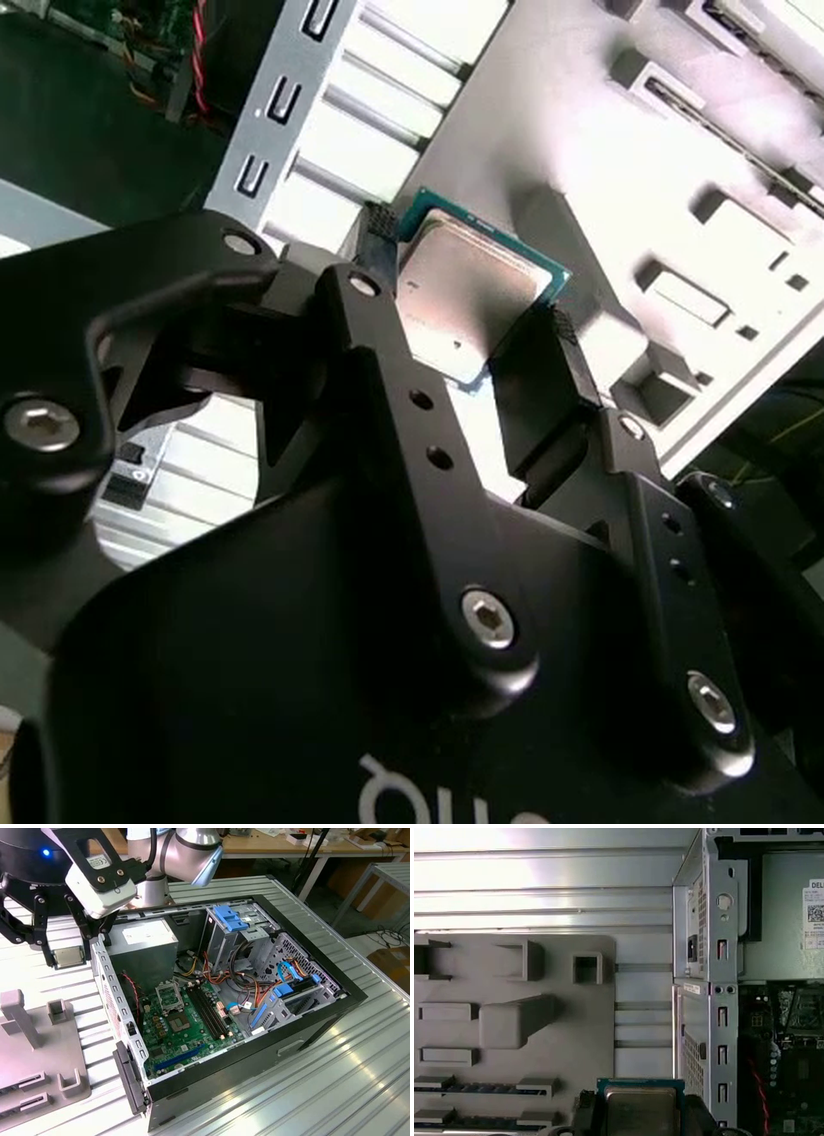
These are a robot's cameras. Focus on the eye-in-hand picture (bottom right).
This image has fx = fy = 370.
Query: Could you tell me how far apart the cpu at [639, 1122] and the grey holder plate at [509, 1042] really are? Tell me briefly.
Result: I get 0.120 m.
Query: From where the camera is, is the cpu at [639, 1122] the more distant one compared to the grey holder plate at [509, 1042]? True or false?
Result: false
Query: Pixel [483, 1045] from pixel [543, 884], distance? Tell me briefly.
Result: Close to 0.201 m.
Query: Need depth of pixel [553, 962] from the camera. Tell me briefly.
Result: That's 0.378 m.
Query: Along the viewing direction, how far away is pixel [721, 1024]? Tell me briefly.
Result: That's 0.206 m.
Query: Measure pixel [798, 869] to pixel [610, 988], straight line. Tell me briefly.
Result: Around 0.211 m.
